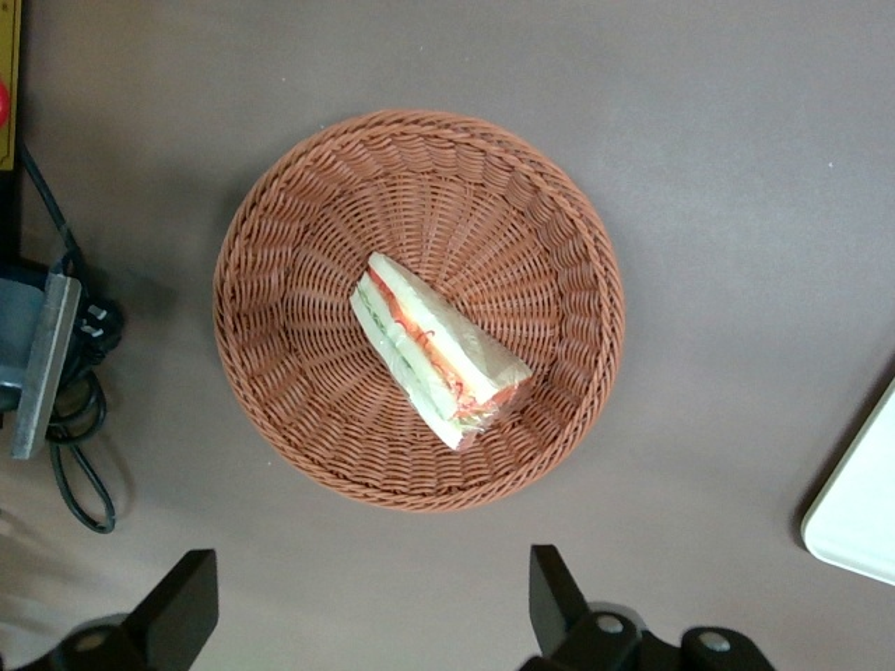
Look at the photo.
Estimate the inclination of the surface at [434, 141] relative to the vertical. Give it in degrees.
27
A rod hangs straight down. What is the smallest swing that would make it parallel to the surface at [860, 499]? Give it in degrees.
90
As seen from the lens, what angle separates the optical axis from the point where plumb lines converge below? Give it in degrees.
17
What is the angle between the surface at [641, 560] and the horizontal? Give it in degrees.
0
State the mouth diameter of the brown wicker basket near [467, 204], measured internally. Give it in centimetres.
27.3
